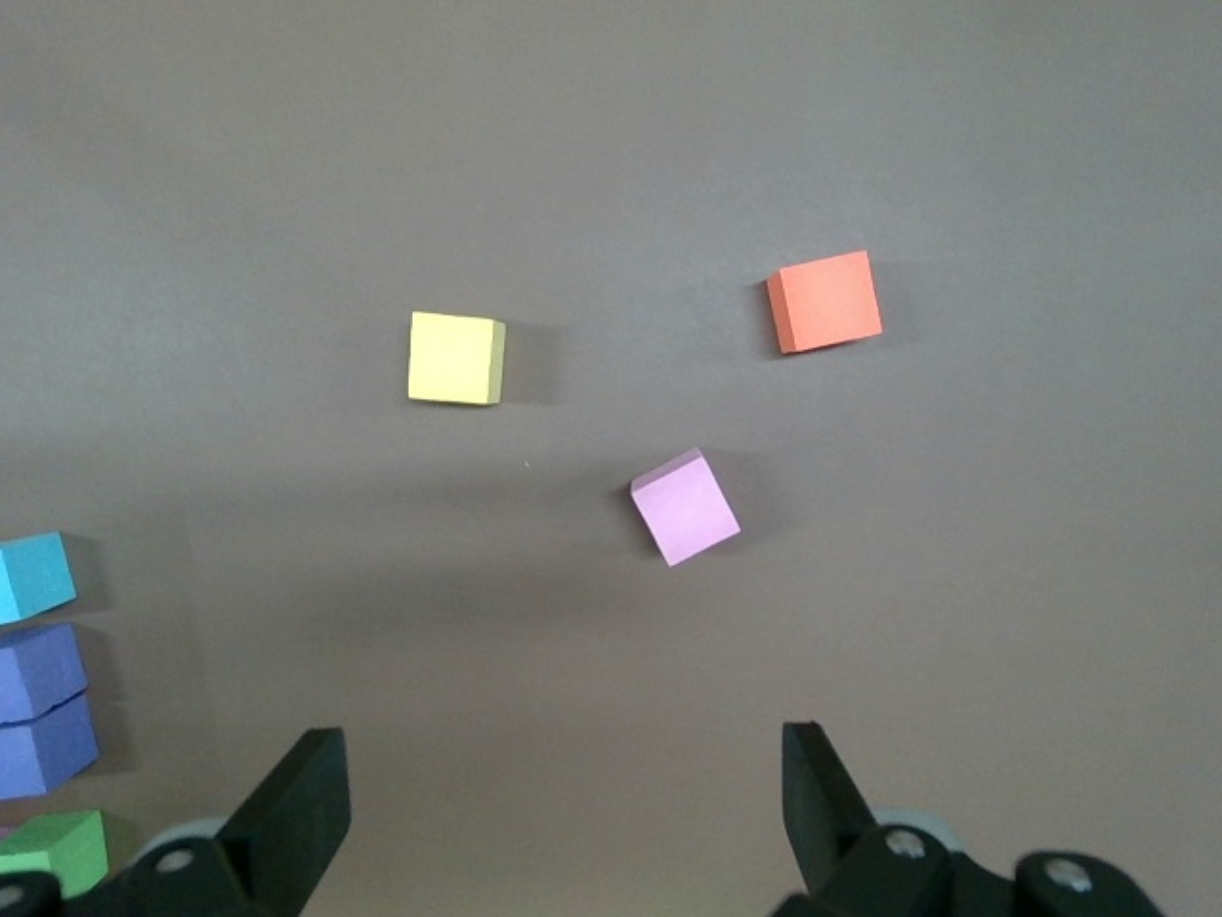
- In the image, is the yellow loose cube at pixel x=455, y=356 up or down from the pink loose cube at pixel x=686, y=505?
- up
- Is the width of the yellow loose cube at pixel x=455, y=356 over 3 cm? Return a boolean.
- true
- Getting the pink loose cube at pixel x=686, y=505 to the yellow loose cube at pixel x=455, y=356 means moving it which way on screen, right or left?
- left
